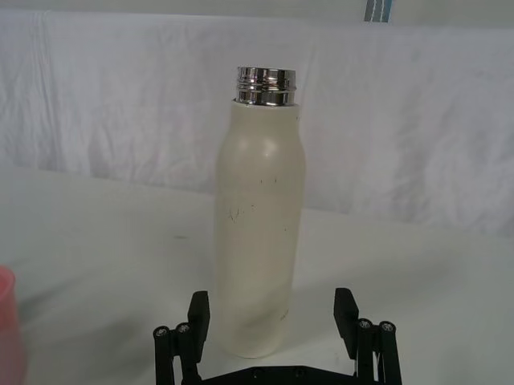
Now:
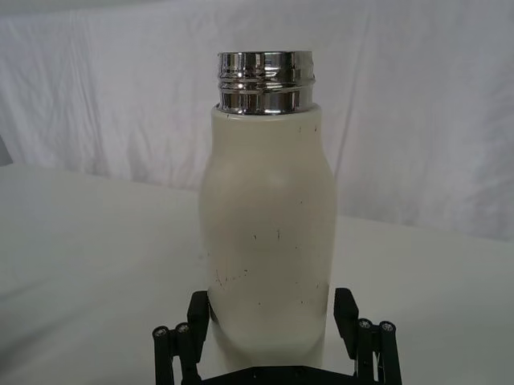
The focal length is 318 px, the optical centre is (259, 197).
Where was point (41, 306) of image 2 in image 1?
[32, 278]
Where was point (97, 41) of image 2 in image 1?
[63, 42]
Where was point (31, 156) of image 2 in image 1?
out of view
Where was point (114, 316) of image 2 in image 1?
[107, 282]
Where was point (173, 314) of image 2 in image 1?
[159, 282]
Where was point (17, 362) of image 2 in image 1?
[25, 318]
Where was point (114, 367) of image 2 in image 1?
[118, 316]
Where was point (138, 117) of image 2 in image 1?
[103, 117]
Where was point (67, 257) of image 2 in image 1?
[46, 240]
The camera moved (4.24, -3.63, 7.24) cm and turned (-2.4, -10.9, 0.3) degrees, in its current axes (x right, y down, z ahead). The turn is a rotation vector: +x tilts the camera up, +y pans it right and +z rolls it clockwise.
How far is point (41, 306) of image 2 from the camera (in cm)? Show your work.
Match in image 1: (32, 278)
Lens distortion: small
With the camera's turn undone = (32, 278) rotated by (2.4, 10.9, -0.3) degrees = (115, 257)
Shift in x = 115 - 41 = 74 px
Pixels from centre = 115 - 259 = -144 px
Depth = (focal length * move right - pixels from centre * move ahead) / shift = (318 * 4.24 - (-144) * 7.24) / 74 = (1348.32 - (-1042.56)) / 74 = 2390.88 / 74 = 32.3 cm
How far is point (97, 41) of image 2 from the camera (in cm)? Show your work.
Match in image 1: (63, 42)
Lens distortion: small
With the camera's turn undone = (63, 42) rotated by (2.4, 10.9, -0.3) degrees = (135, 41)
Shift in x = 135 - 97 = 38 px
Pixels from centre = 135 - 259 = -124 px
Depth = (focal length * move right - pixels from centre * move ahead) / shift = (318 * 4.24 - (-124) * 7.24) / 38 = (1348.32 - (-897.76)) / 38 = 2246.08 / 38 = 59.1 cm
